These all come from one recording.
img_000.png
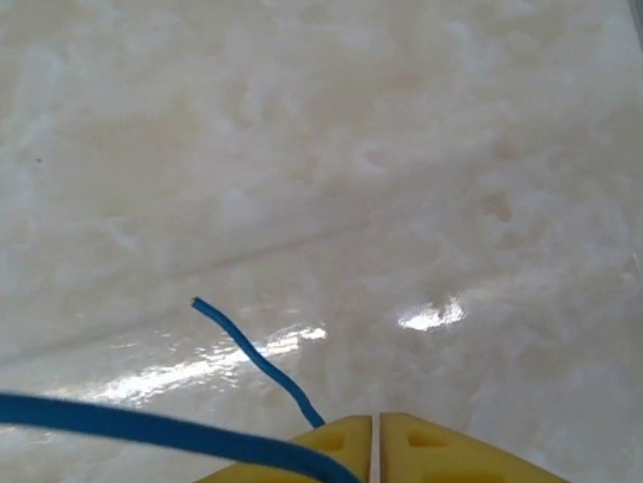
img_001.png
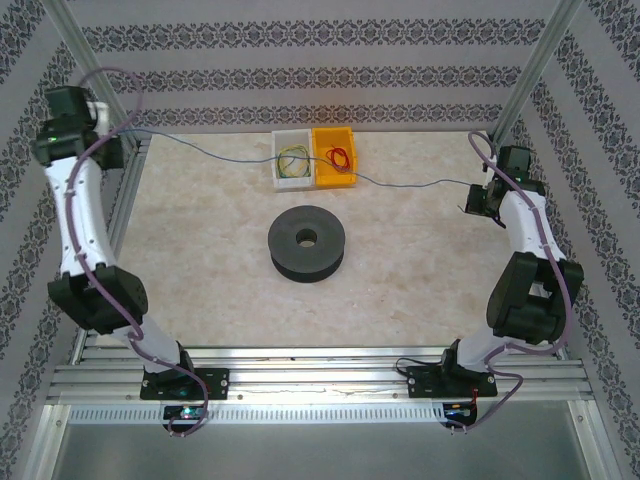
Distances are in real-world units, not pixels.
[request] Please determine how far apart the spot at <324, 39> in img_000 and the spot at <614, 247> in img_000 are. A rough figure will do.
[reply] Roughly 15 cm in a straight line.
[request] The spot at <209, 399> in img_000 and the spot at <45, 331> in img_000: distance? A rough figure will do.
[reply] 7 cm
